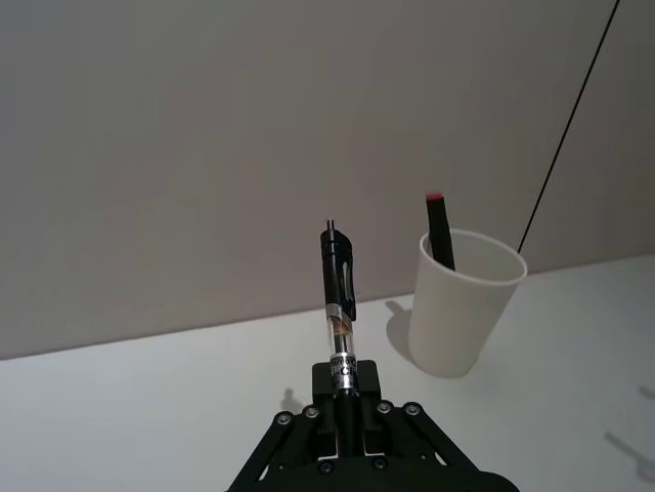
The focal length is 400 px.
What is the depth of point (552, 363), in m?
0.395
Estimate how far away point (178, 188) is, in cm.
30.2
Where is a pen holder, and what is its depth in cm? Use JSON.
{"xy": [461, 323], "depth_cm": 31.7}
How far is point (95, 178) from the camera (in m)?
0.275
